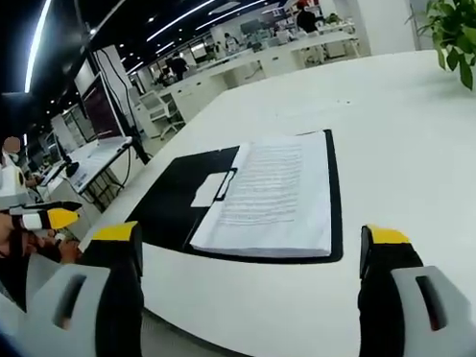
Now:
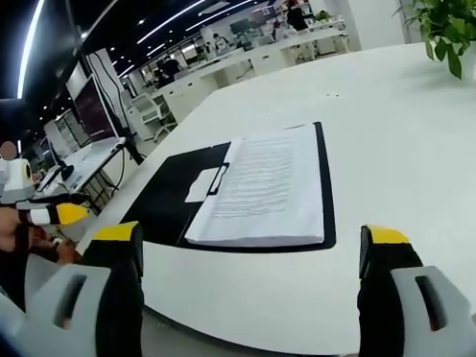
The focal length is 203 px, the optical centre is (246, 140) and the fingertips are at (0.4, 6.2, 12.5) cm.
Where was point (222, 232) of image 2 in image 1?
[228, 240]
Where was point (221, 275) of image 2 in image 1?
[225, 284]
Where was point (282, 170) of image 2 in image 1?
[291, 178]
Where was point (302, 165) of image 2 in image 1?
[312, 174]
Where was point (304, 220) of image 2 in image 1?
[312, 231]
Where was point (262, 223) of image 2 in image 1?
[270, 233]
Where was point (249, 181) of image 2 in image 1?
[258, 189]
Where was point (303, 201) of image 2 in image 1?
[312, 211]
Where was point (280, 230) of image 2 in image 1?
[288, 242]
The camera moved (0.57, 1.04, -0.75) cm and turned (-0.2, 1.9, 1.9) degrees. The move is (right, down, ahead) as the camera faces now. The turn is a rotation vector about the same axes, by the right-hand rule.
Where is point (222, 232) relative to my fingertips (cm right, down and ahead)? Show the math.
In image 1: (228, 240)
Lens distortion: small
Corrected for the turn = (228, 240) rotated by (0.2, -1.9, -1.9) degrees = (225, 240)
Parallax in y = 240 - 232 = 8 px, too small to triangulate
Depth: about 28.4 cm
Right of the camera: about -3.8 cm
Down from the camera: about 14.1 cm
Offset = (right, down, depth) - fingertips = (-3.8, 14.1, 28.4) - (0.4, 6.2, 12.5) = (-4.2, 7.9, 15.9) cm
Between the fingers? no
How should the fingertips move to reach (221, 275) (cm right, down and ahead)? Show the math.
In image 1: (225, 284)
Lens distortion: too large to triangulate
Depth: about 22.9 cm
Right of the camera: about -3.5 cm
Down from the camera: about 18.4 cm
Offset = (right, down, depth) - fingertips = (-3.5, 18.4, 22.9) - (0.4, 6.2, 12.5) = (-3.9, 12.2, 10.4) cm
Between the fingers? no
